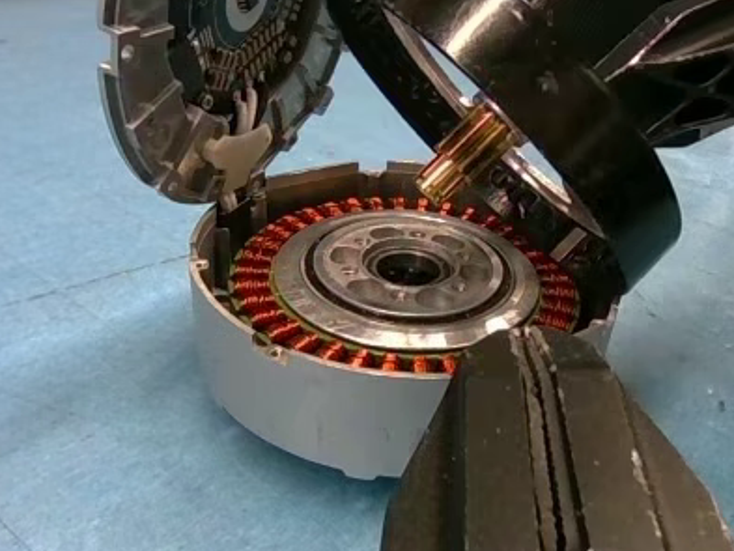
Question: Of the motor housing at (346, 396) and the spot at (234, 471), which is a longer way from the camera?
Answer: The spot at (234, 471).

Question: Of the spot at (729, 402) and the spot at (522, 103), which is a longer way from the camera?
Answer: The spot at (729, 402).

Question: Of the spot at (193, 536) and the spot at (494, 352), which is a longer way from the camera?
Answer: The spot at (193, 536).

Question: Of the spot at (561, 266) and the spot at (497, 17), which is a longer way from the camera?
Answer: The spot at (561, 266).

Question: If you stretched a string from the spot at (497, 17) straight to the motor housing at (346, 396), how long would it be?
Answer: 67 mm.

